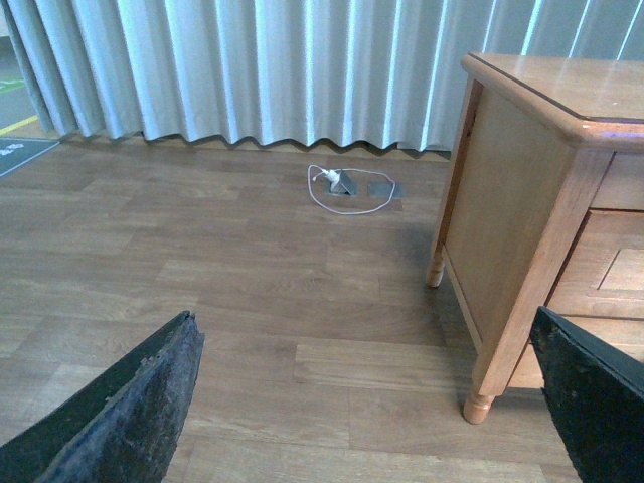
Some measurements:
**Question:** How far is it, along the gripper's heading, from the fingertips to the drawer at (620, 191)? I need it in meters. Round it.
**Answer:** ~0.31m

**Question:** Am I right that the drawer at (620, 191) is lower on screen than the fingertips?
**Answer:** no

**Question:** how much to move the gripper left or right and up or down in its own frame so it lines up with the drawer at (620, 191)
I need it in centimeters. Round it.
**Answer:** 30cm to the right / 9cm down

